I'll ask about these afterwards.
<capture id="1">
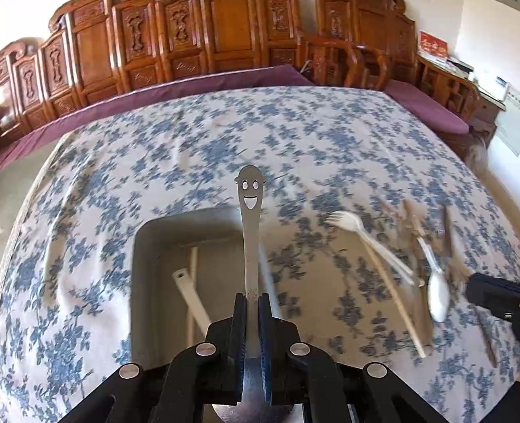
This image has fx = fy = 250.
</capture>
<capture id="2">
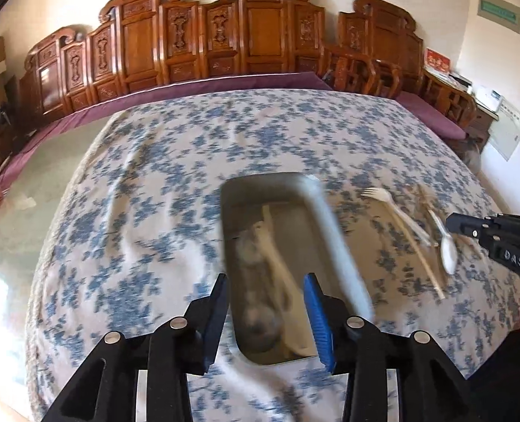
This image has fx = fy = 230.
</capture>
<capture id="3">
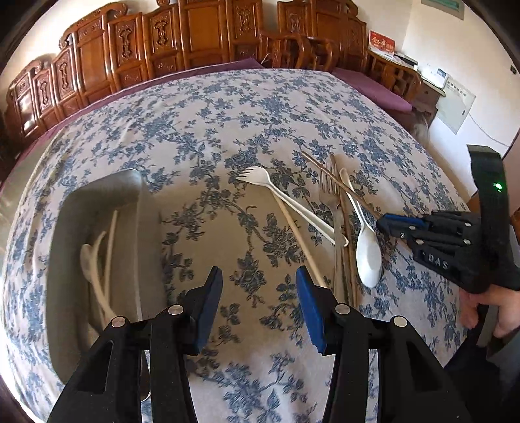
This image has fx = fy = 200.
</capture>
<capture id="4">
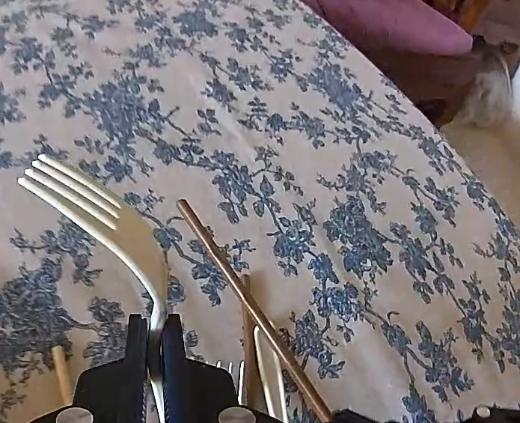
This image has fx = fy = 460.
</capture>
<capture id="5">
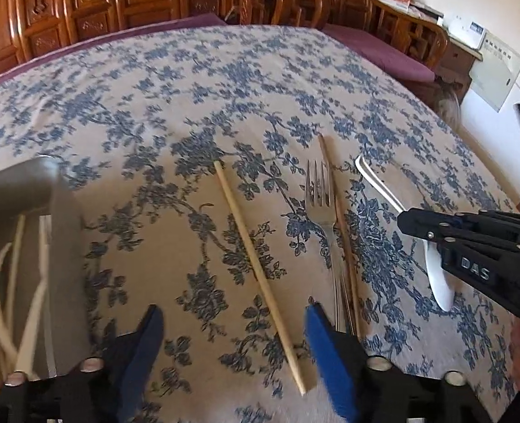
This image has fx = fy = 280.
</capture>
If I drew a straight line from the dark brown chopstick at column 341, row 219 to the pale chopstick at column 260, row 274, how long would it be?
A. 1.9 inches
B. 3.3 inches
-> B
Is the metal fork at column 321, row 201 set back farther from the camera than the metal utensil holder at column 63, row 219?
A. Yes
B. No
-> A
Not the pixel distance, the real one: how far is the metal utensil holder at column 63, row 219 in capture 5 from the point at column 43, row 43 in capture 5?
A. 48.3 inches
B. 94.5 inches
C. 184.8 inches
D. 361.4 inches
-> A
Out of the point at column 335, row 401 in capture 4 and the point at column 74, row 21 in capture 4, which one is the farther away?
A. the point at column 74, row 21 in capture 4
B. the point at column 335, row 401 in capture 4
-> A
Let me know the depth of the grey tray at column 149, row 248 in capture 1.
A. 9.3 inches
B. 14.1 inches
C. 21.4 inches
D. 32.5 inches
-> A
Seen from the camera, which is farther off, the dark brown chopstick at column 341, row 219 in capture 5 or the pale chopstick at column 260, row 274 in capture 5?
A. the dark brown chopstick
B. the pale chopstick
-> A
